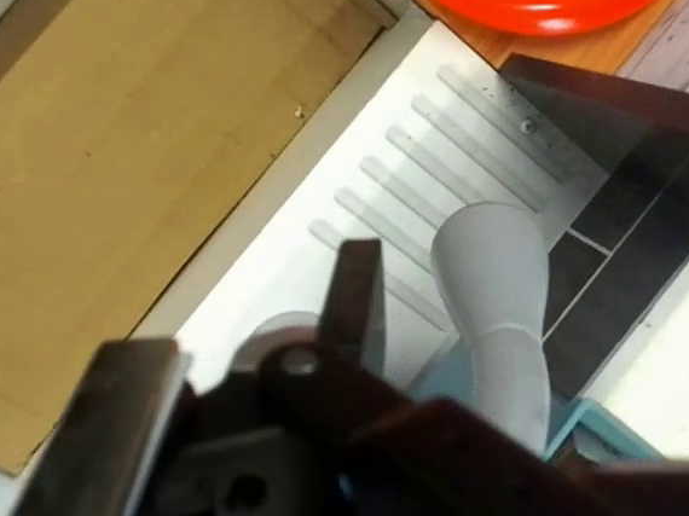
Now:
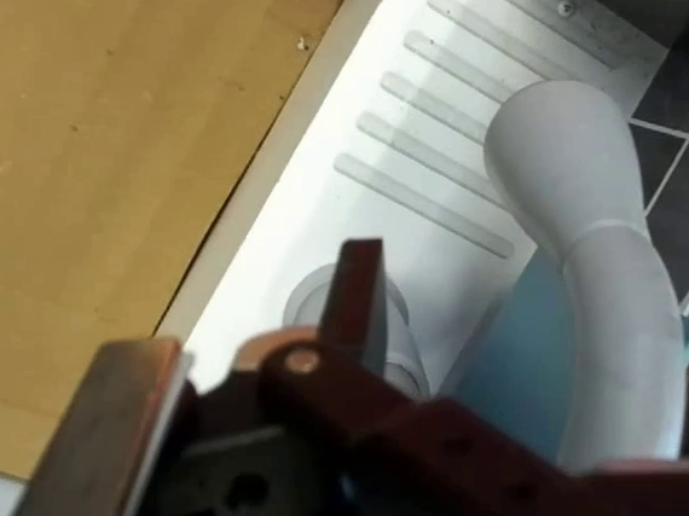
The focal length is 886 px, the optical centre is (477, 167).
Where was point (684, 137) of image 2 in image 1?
[607, 253]
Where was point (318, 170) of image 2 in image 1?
[294, 230]
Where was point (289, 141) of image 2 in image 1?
[274, 199]
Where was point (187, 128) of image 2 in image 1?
[186, 169]
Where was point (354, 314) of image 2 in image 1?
on the gripper
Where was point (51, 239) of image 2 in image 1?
[48, 247]
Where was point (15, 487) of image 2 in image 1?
out of view
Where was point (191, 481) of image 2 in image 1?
on the gripper
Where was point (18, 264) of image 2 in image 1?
[15, 264]
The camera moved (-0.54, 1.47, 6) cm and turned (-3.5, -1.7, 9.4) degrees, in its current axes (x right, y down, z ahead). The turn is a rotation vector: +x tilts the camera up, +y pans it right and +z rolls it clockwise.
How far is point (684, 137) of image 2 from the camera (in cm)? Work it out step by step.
In image 1: (607, 253)
Lens distortion: small
With the camera's turn undone = (607, 253) rotated by (3.5, 1.7, -9.4) degrees = (641, 175)
Shift in x = 641 - 684 = -43 px
Pixels from centre = 641 - 477 = 164 px
Depth = (focal length · move right - pixels from centre · move ahead) / shift = (886 · (-0.54) - 164 · 6) / (-43) = (-478.44 - 984) / (-43) = -1462.44 / (-43) = 34.0 cm
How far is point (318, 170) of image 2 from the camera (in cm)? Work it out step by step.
In image 1: (294, 230)
Lens distortion: small
With the camera's turn undone = (294, 230) rotated by (3.5, 1.7, -9.4) degrees = (330, 202)
Shift in y = 202 - 170 = 32 px
Pixels from centre = 202 - 167 = 35 px
Depth = (focal length · move down - pixels from centre · move ahead) / shift = (886 · 1.47 - 35 · 6) / 32 = (1302.42 - 210) / 32 = 1092.42 / 32 = 34.1 cm
